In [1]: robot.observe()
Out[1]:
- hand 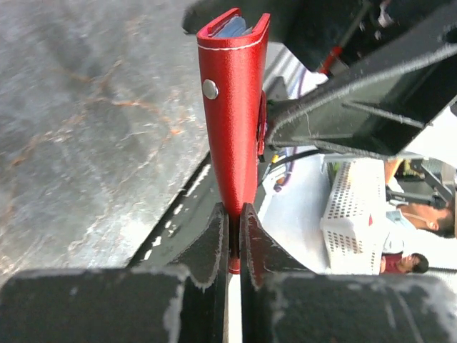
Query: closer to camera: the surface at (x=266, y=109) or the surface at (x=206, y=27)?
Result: The surface at (x=206, y=27) is closest.
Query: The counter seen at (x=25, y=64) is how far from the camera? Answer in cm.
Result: The counter seen at (x=25, y=64) sits about 15.2 cm away.
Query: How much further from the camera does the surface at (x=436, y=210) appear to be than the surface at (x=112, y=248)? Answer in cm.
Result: Around 114.9 cm deeper.
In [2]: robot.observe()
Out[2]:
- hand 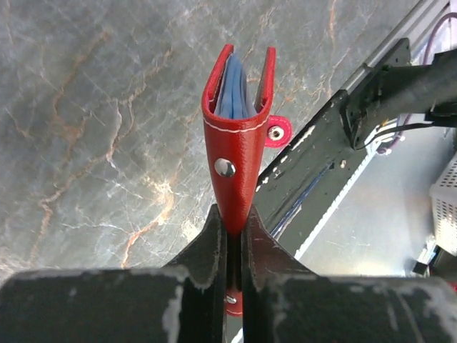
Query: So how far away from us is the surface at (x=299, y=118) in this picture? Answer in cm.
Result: It's about 33.5 cm away.
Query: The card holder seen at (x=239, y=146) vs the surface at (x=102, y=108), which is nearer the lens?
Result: Looks like the card holder seen at (x=239, y=146).
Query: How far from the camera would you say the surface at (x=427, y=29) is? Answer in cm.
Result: Its depth is about 51.9 cm.
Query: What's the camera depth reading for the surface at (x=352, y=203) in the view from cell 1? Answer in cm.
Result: The depth is 67.8 cm.
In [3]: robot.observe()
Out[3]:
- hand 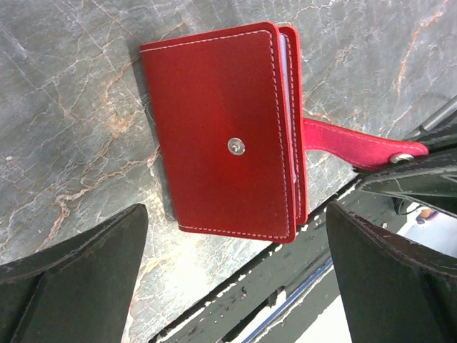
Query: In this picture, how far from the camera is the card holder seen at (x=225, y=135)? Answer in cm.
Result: It's about 15.3 cm away.
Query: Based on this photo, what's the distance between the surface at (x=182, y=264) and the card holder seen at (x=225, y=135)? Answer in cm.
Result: ~9.9 cm
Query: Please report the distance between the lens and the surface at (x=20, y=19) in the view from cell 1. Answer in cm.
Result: Depth: 15.1 cm.
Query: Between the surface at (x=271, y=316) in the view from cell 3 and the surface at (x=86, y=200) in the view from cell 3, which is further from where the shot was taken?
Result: The surface at (x=271, y=316) in the view from cell 3 is farther.
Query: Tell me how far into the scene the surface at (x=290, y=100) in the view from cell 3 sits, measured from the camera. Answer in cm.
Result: 13.8 cm, roughly.
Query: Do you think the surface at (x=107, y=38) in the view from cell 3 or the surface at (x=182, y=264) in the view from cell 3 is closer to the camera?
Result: Pretty sure it's the surface at (x=107, y=38) in the view from cell 3.
